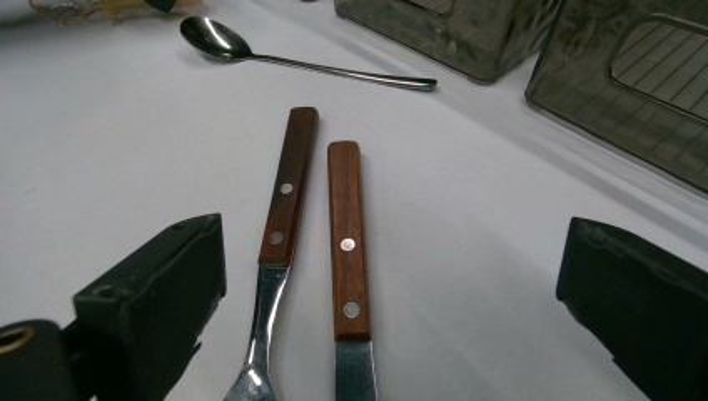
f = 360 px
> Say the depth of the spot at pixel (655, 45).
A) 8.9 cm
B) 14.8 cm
B) 14.8 cm
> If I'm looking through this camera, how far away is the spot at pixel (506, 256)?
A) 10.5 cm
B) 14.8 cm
B) 14.8 cm
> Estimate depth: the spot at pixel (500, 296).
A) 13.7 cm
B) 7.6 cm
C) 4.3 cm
A) 13.7 cm
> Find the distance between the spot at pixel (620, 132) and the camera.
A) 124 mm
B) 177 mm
B) 177 mm
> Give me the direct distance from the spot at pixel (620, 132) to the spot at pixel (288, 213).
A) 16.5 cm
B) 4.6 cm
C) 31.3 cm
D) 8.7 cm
A) 16.5 cm
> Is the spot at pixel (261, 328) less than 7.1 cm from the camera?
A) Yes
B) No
B) No
